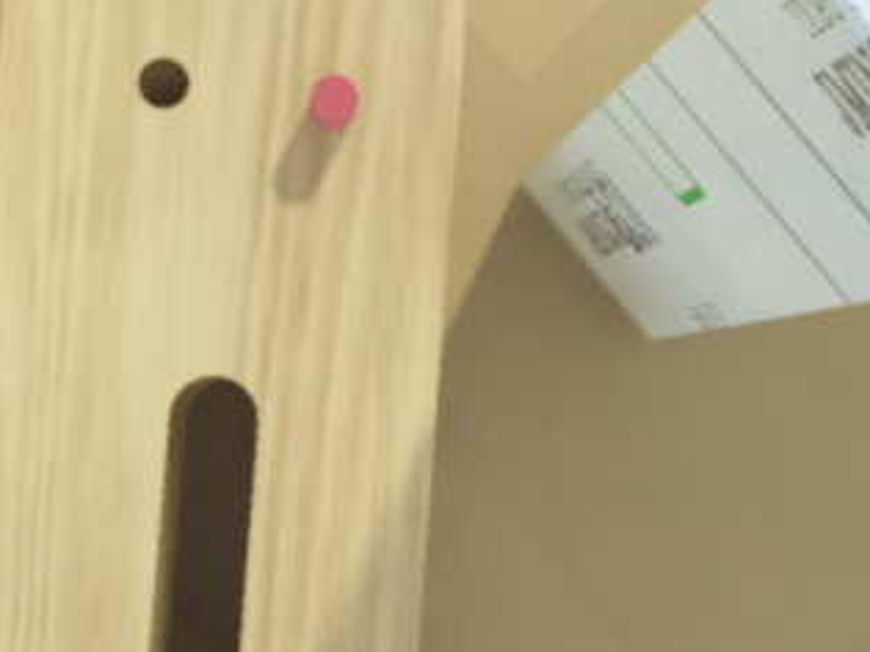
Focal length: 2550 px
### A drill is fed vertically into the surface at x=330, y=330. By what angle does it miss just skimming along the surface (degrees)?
90 deg

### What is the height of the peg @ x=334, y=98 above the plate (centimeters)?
1.0 cm

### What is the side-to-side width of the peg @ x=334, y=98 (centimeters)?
0.6 cm

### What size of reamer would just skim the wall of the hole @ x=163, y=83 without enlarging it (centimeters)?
0.6 cm

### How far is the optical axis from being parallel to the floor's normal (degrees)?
4 deg

